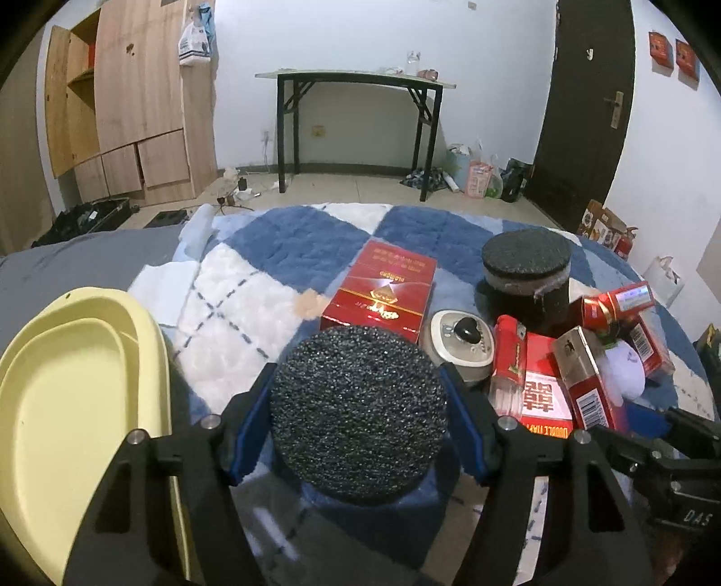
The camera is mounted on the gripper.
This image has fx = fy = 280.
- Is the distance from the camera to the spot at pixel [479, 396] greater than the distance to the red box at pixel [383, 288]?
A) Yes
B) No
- B
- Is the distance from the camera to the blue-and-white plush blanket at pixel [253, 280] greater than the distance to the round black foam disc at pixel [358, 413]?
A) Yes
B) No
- A
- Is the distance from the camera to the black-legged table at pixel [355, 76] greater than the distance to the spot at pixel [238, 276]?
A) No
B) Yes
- B
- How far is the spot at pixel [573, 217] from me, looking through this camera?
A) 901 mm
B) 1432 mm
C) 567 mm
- B
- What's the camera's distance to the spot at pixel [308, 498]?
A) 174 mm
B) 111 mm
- B
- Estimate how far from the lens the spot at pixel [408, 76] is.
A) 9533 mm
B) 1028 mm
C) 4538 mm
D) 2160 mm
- B
